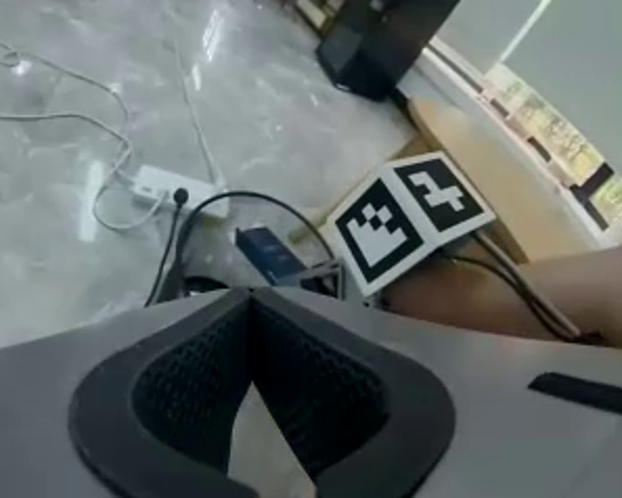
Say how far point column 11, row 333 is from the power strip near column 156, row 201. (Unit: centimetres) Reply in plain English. Straight line: 35.7 cm.
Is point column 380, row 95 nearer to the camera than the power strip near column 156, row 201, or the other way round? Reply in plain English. The power strip near column 156, row 201, it seems.
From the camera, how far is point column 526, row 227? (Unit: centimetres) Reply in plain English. Depth: 45.6 cm.
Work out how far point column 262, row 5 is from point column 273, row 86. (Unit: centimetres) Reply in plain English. About 134.3 cm, straight-line.
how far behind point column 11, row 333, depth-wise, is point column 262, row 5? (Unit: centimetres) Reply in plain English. It's 152.0 cm deeper.
